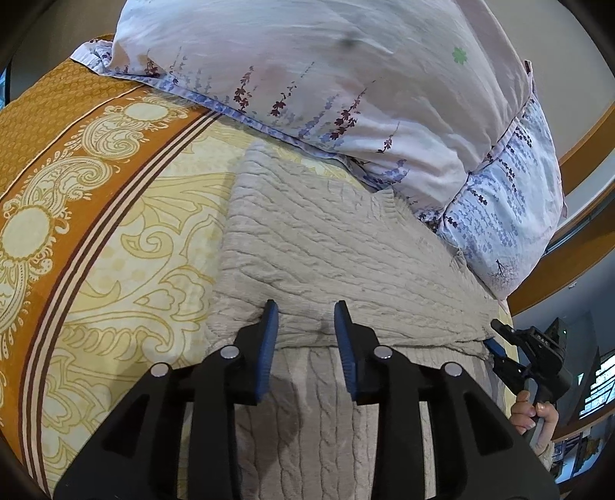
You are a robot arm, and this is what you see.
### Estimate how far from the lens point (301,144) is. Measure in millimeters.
Approx. 237 millimetres

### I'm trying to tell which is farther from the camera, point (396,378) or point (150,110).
Point (150,110)

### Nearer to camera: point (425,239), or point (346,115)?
Point (346,115)

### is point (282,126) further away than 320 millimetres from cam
No

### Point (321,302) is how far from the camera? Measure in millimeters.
Approx. 140 millimetres

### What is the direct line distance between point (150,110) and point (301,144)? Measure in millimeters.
Approx. 162 millimetres

